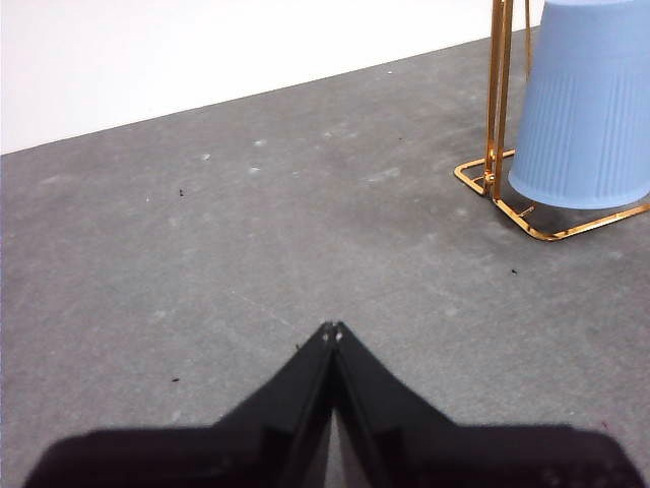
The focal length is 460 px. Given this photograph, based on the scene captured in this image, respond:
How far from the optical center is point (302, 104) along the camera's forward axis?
64.3 cm

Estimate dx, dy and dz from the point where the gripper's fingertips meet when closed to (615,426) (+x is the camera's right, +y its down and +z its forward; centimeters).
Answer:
(12.9, 5.6, 7.8)

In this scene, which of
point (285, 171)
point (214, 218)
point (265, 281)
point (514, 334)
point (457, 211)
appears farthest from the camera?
point (285, 171)

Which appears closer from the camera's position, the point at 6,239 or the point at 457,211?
the point at 457,211

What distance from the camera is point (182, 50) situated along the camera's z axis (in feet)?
2.186

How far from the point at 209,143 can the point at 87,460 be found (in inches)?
22.19

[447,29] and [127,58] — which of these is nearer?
[127,58]

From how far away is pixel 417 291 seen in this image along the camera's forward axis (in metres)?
0.304

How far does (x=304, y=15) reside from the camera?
68.0 centimetres

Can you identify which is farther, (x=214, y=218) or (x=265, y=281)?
(x=214, y=218)

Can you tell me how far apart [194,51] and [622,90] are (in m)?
0.591

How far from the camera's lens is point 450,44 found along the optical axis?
0.755 meters

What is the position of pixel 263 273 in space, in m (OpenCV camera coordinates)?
(-0.052, 0.022, 0.347)

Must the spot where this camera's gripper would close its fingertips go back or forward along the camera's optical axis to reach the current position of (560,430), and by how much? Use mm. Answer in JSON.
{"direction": "back", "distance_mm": 76}

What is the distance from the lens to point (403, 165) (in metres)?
0.449

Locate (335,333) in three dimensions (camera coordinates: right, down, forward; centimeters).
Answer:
(0.1, 2.4, 12.1)

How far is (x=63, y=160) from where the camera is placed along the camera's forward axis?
0.620 metres

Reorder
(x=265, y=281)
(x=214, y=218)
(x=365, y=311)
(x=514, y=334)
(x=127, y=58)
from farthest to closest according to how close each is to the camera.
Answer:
(x=127, y=58)
(x=214, y=218)
(x=265, y=281)
(x=365, y=311)
(x=514, y=334)

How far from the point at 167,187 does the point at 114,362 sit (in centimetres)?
24.4

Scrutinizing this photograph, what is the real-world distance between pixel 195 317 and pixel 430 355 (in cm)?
16.2

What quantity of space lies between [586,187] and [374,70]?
51.0 centimetres

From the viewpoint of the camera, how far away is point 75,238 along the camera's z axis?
0.438 metres

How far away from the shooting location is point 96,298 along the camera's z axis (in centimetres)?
35.6

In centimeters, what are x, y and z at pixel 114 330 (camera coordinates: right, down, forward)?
(-15.2, 6.0, 32.3)

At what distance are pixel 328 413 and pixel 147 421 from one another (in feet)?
0.598

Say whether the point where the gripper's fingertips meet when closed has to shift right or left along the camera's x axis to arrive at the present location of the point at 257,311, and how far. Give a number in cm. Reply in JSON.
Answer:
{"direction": "left", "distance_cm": 5.1}

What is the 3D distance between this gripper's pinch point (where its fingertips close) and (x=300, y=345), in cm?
15.6
